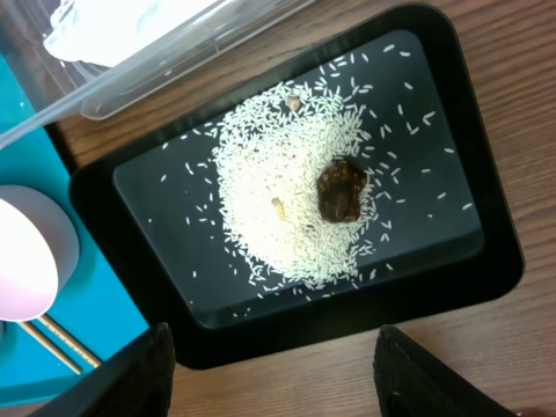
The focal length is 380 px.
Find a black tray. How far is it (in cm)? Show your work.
Location: (452, 253)
Edges: (246, 82), (366, 328)
Size in the image = sqrt((366 - 246)^2 + (328 - 82)^2) = 274 px
Real size ≈ 19.6 cm
Distance from the camera = focal length * real size / size in the image = 380 * 19.6 / 274 = 27.2 cm
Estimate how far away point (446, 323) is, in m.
0.297
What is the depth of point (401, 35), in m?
0.227
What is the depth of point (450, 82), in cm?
22.7
